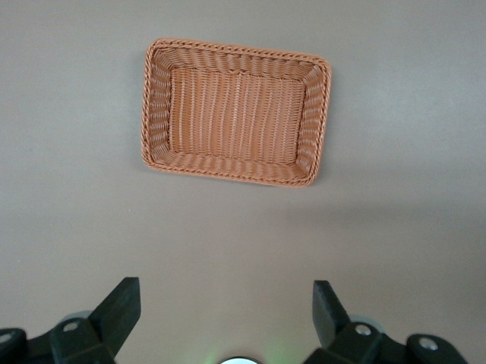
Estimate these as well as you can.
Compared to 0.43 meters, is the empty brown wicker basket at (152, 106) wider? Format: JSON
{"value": false}
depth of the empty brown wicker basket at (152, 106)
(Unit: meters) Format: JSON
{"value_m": 0.564}
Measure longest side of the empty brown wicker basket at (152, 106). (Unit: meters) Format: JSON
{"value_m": 0.344}
